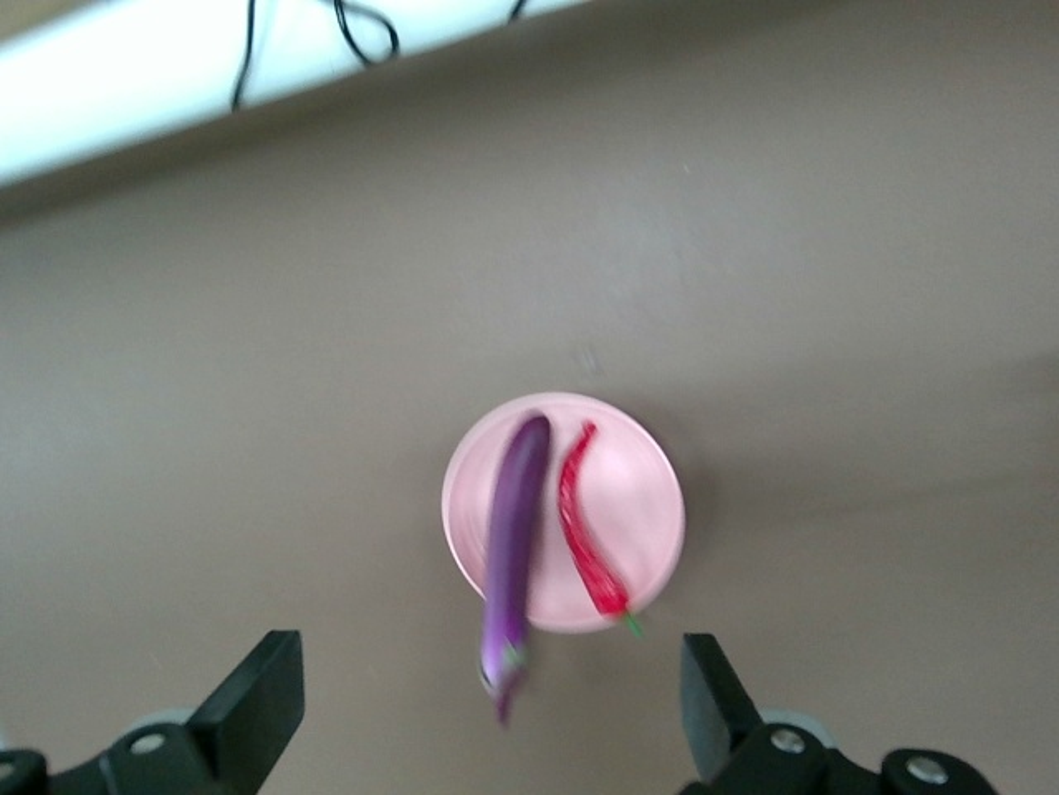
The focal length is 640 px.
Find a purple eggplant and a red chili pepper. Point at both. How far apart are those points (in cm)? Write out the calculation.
Purple eggplant: at (523, 467), depth ≈ 51.4 cm
Red chili pepper: at (608, 595), depth ≈ 51.8 cm
Difference across the image ≈ 12.4 cm
Depth difference = 51.8 - 51.4 = 0.4 cm
Straight-line distance = √(difference across the image² + depth difference²) = √(12.4² + 0.4²) = 12.4 cm
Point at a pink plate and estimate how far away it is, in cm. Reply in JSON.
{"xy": [631, 489], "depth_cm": 53.4}
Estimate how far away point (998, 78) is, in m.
0.468
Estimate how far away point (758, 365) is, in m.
0.515
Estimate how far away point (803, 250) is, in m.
0.500
